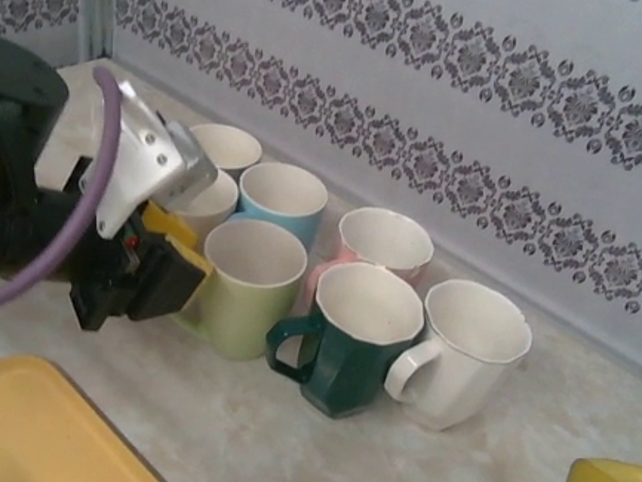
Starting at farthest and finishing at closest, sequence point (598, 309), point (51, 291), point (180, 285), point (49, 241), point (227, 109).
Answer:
point (227, 109) → point (598, 309) → point (51, 291) → point (180, 285) → point (49, 241)

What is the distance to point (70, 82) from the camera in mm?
809

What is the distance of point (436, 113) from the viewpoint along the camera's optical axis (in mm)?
677

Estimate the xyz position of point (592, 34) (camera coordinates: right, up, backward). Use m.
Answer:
(0.249, 0.189, -0.564)

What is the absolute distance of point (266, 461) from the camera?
0.434 m

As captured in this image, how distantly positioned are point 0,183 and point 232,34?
22.79 inches

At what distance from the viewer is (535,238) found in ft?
2.185

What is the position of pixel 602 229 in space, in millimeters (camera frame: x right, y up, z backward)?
(289, 11, -624)

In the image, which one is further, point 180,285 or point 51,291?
point 51,291

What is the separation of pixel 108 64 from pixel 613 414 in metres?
0.803

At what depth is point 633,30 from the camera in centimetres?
54.5

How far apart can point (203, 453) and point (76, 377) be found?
4.75 inches

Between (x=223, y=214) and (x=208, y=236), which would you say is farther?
(x=223, y=214)

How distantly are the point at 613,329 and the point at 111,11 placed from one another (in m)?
0.828

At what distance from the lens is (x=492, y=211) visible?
0.683 metres

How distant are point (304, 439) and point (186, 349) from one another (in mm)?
129

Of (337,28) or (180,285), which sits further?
(337,28)

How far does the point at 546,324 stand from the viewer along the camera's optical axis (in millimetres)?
644

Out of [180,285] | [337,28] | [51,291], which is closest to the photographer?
[180,285]

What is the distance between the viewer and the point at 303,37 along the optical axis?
73.5 centimetres

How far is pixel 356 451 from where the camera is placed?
18.17 inches

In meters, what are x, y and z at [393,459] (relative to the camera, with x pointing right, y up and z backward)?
(0.058, -0.175, -0.464)

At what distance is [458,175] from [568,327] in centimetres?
21.1
